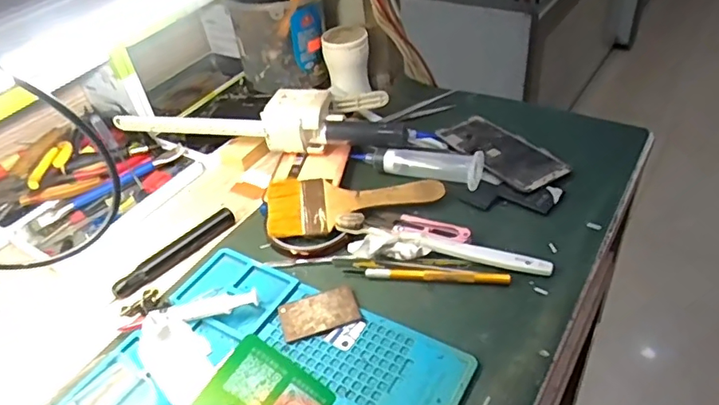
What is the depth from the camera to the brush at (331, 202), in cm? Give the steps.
Edge pixels: (267, 205), (445, 194)
True size across the line of sight ≈ 16.9 cm
Size in pixels = √((445 − 267)² + (205 − 194)²) = 178 px
Focal length ≈ 550 px
Distance = focal length × true size ÷ size in pixels = 550 × 16.9 ÷ 178 = 52.2 cm
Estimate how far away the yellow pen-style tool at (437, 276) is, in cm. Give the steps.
Edge pixels: (364, 272), (511, 279)
True size across the line of sight ≈ 12.1 cm
Size in pixels = √((511 − 364)² + (279 − 272)²) = 147 px
Distance = focal length × true size ÷ size in pixels = 550 × 12.1 ÷ 147 = 45.3 cm
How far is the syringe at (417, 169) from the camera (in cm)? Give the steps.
Edge pixels: (350, 156), (484, 160)
True size across the line of sight ≈ 13.3 cm
Size in pixels = √((484 − 350)² + (160 − 156)²) = 134 px
Distance = focal length × true size ÷ size in pixels = 550 × 13.3 ÷ 134 = 54.6 cm
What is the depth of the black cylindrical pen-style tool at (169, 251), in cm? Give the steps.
Edge pixels: (114, 294), (233, 213)
True size across the line of sight ≈ 13.3 cm
Size in pixels = √((233 − 114)² + (294 − 213)²) = 144 px
Distance = focal length × true size ÷ size in pixels = 550 × 13.3 ÷ 144 = 50.8 cm
